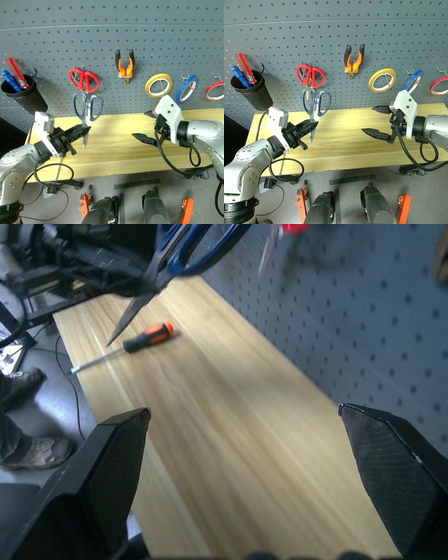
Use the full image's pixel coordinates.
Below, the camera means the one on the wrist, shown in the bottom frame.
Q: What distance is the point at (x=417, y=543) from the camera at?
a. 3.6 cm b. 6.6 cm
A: b
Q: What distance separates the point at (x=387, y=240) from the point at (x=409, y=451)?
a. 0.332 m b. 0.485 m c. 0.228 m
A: c
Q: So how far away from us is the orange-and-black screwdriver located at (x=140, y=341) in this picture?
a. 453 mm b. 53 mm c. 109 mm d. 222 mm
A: a
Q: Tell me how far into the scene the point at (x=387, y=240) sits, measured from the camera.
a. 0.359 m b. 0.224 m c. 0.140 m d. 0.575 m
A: b
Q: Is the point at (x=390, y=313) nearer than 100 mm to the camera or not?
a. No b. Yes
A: a
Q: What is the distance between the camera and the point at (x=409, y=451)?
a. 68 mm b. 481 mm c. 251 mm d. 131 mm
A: a
